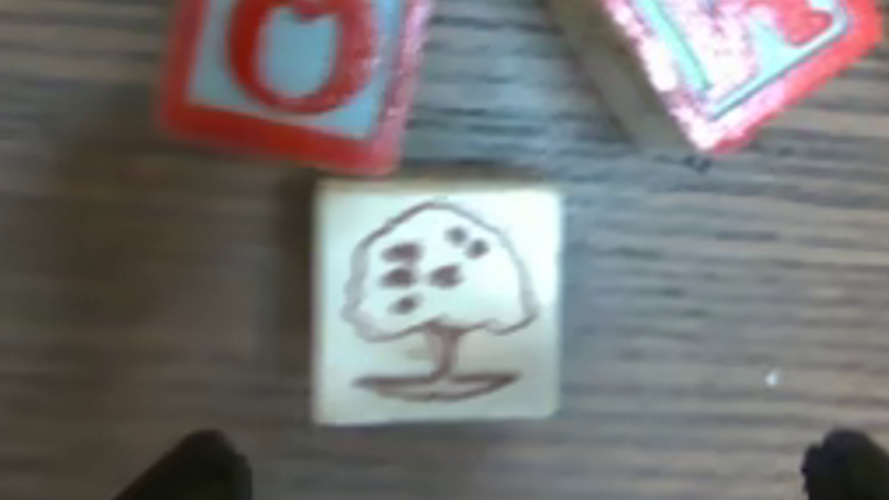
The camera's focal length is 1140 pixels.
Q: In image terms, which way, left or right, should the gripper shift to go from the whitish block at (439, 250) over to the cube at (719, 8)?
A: right
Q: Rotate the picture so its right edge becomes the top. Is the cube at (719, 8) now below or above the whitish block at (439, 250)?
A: above
